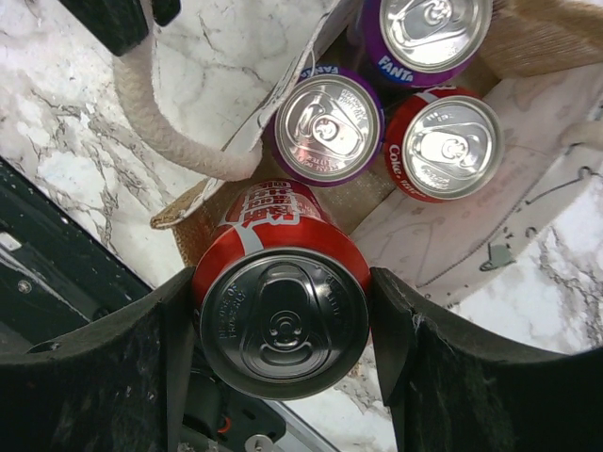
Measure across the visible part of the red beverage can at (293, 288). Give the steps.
Physical size ~ 5.7 cm
Edge pixels: (192, 286), (364, 291)
Size in the image = sqrt((364 - 192)**2 + (291 - 286)**2) = 172 px
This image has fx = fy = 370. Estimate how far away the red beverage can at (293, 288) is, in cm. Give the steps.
Distance from the camera = focal length * physical size / size in the image = 370 * 5.7 / 172 = 12.3 cm
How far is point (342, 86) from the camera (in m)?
0.185
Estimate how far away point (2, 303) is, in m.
0.336
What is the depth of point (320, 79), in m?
0.184
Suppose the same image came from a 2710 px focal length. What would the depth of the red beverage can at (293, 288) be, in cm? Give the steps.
Distance from the camera = focal length * physical size / size in the image = 2710 * 5.7 / 172 = 89.8 cm
